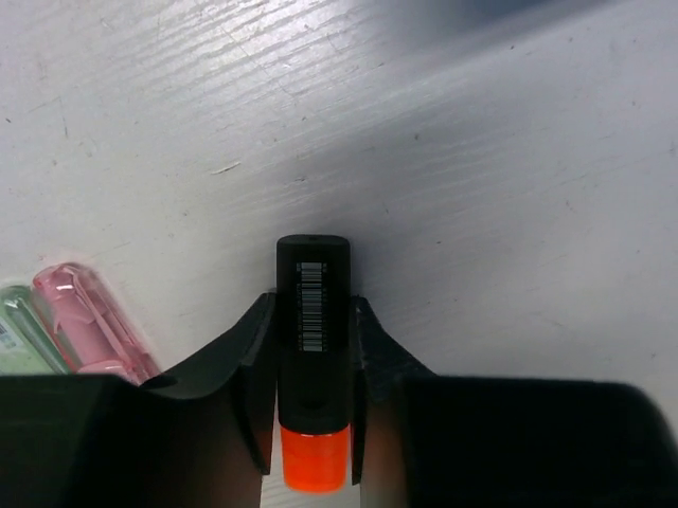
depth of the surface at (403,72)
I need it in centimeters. ~12.1 centimeters
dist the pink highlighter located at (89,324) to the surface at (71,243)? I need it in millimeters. ~29 millimeters
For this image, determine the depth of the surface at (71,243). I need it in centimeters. ~14.4 centimeters
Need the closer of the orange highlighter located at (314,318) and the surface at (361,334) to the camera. the surface at (361,334)
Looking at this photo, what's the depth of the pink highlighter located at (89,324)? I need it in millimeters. ~145 millimeters
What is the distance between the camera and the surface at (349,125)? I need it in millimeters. ~127 millimeters
